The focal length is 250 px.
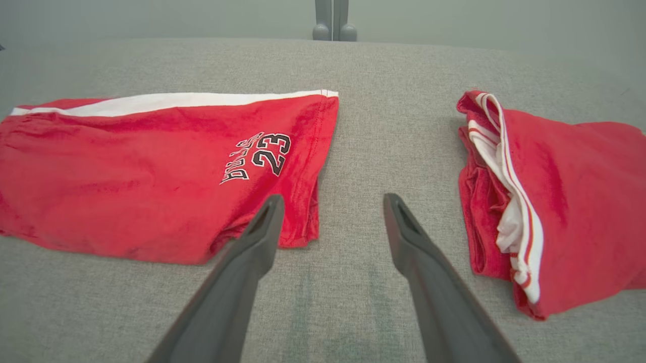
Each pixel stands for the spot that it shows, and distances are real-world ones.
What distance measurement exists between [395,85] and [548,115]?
0.553 feet

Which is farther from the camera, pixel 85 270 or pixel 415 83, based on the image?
pixel 415 83

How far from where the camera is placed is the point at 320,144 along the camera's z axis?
8.79 inches

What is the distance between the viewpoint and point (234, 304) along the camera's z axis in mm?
65

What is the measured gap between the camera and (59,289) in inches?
7.21

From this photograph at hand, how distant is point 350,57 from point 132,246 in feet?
1.01

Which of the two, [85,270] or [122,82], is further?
[122,82]

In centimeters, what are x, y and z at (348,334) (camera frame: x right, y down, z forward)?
(1.8, 10.5, 16.8)

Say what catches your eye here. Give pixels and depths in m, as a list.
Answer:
- garment (151,176): 0.196 m

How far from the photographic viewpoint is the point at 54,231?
0.549 feet

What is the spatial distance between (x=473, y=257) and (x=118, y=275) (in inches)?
10.67

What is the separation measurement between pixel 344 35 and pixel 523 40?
16.71 inches

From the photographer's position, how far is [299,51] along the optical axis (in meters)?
0.34

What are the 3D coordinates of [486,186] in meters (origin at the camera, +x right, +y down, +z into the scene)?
(0.133, 0.005, 0.200)

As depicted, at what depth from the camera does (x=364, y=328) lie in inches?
6.68

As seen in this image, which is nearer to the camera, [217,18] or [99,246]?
[99,246]

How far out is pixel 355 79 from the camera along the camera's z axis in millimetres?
293

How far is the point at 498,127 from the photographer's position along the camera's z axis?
20.3 centimetres
